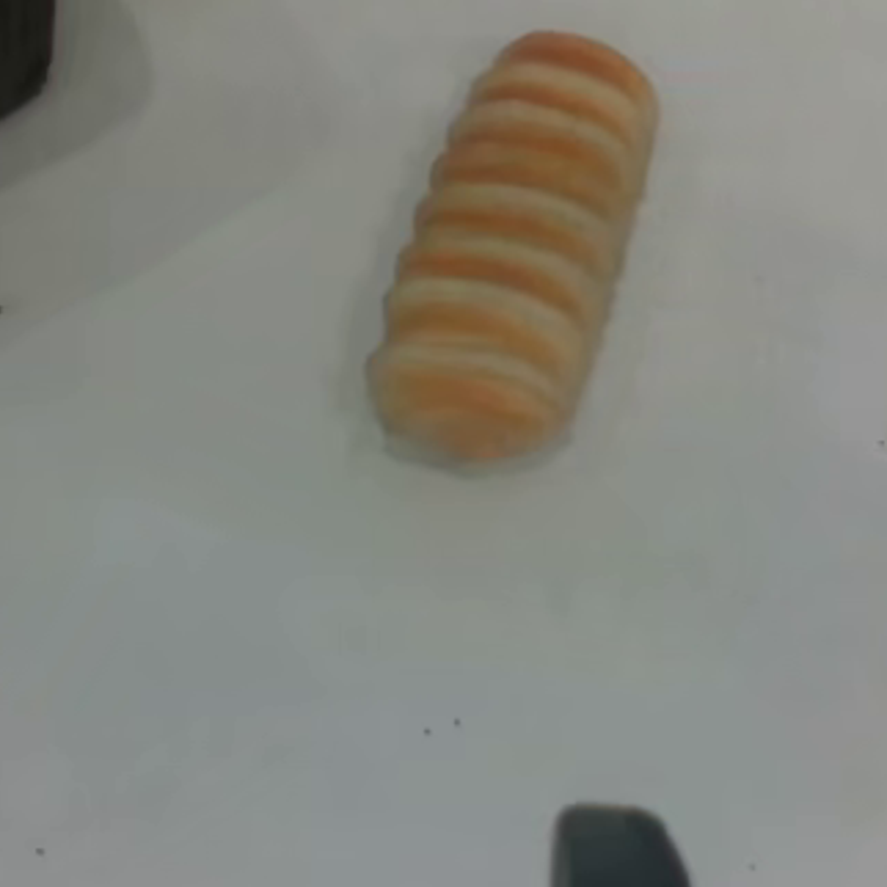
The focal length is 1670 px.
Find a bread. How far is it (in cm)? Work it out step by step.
Location: (497, 304)
Opposite edges: (450, 458), (580, 37)
Apparent size = sqrt((580 - 450)^2 + (458 - 37)^2) = 441 px
True size ≈ 13.5 cm
Distance = focal length * true size / apparent size = 1670 * 13.5 / 441 = 51.1 cm
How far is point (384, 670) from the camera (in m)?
0.479
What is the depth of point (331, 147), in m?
0.556
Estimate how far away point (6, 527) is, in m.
0.500
